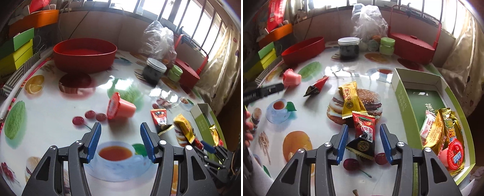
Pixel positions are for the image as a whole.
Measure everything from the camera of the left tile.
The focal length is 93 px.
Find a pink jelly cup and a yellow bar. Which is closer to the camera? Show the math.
Pink jelly cup: pixel (120, 107), depth ≈ 14.1 cm
Yellow bar: pixel (184, 129), depth ≈ 17.5 cm
Comparison: 14.1 < 17.5
Closer to the camera: pink jelly cup
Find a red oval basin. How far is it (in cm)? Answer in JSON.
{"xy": [84, 57], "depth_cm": 18.9}
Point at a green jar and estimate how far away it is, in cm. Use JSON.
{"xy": [175, 73], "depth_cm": 31.5}
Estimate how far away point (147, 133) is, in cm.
9.0
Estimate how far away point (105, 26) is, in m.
0.351
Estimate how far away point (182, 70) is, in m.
0.336
